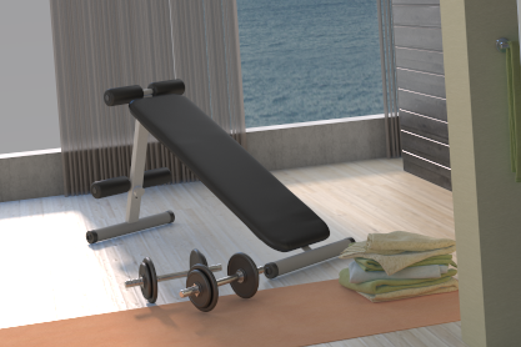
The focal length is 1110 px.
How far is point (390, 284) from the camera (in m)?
4.179
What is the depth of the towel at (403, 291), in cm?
421.9
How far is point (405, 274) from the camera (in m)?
4.202
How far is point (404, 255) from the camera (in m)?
4.169
